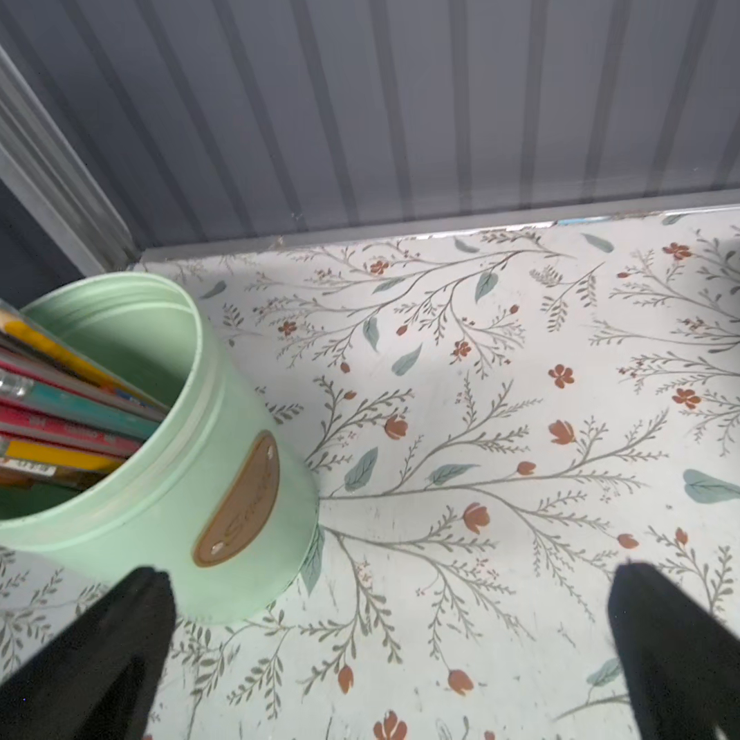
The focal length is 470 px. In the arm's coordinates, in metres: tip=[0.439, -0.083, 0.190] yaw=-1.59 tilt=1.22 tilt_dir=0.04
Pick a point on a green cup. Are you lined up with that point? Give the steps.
Green cup: at (204, 507)
Where the gripper would land if lowered vertically: (451, 697)
Error right in the image: about -0.082 m
Error up in the image: about 0.046 m
Image right, in the arm's axes = (cos(yaw), sin(yaw)) = (cos(-1.59), sin(-1.59)) = (-0.019, -1.000)
Image up, in the arm's axes = (-sin(yaw), cos(yaw)) = (1.000, -0.019)
Move = error right * image right + error up * image up = -0.082 * (-0.019, -1.000) + 0.046 * (1.000, -0.019) = (0.048, 0.081) m
New position = tip + move = (0.439, -0.083) + (0.048, 0.081) = (0.487, -0.002) m
Length of the move = sqrt(0.048^2 + 0.081^2) = 0.094 m
Lined up (within 0.02 m)? 0.094 >= 0.02, so no
